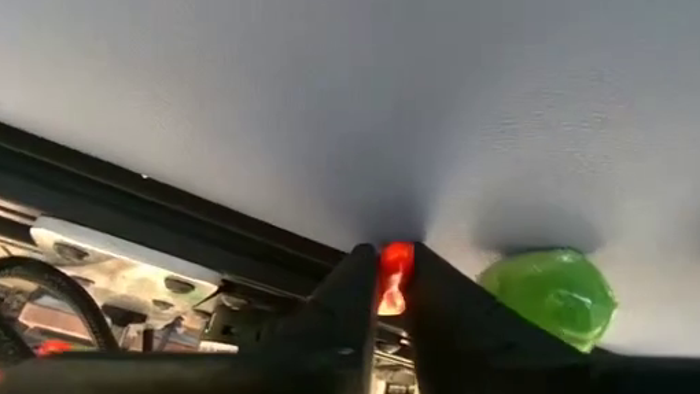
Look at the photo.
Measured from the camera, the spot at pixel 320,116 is 8.6cm away.
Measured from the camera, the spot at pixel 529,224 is 10.9cm away.
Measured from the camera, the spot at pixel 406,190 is 10.6cm away.
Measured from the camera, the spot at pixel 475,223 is 11.4cm away.
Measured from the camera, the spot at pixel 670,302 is 13.5cm away.
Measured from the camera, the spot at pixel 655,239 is 10.2cm away.
